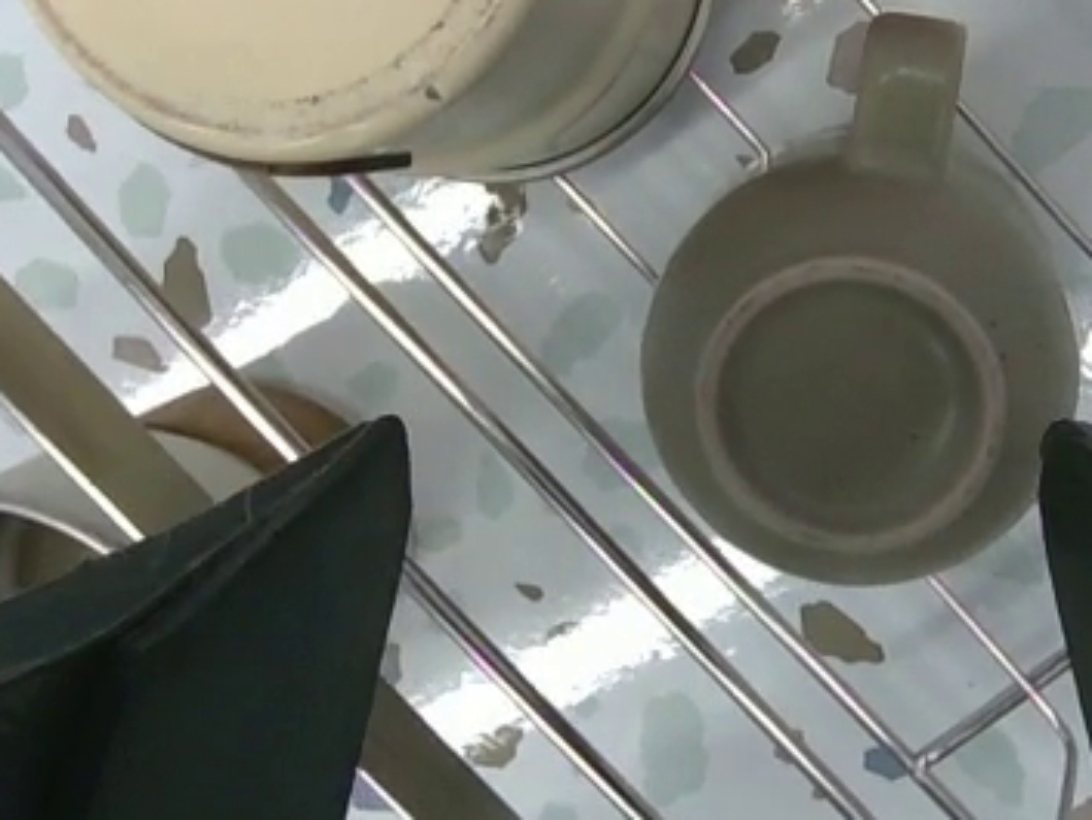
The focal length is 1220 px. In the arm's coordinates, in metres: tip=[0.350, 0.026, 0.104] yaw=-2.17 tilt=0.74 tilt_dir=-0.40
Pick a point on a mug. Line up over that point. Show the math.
Mug: at (861, 375)
Where the gripper would land: (738, 429)
Gap right in the picture ≈ 0.015 m
Gap up in the picture ≈ 0.008 m
Picture right, in the arm's axes = (cos(yaw), sin(yaw)) = (cos(-2.17), sin(-2.17)) = (-0.564, -0.826)
Picture up, in the arm's axes = (-sin(yaw), cos(yaw)) = (0.826, -0.564)
Move = gap right × picture right + gap up × picture up = 0.015 × (-0.564, -0.826) + 0.008 × (0.826, -0.564) = (-0.002, -0.017) m
New position = tip + move = (0.350, 0.026) + (-0.002, -0.017) = (0.348, 0.009) m
Length of the move = √((-0.002)² + (-0.017)²) = 0.017 m
Lined up before moving (within 0.02 m)? 0.017 < 0.02, so yes
